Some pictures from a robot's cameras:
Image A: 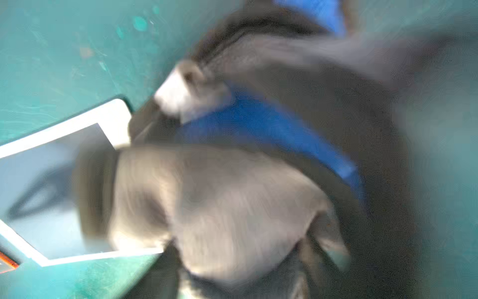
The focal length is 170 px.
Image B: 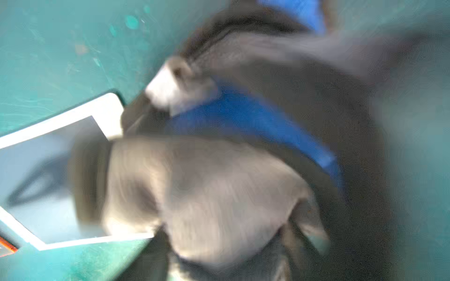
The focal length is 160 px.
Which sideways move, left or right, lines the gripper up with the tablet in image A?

left

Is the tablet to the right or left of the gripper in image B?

left

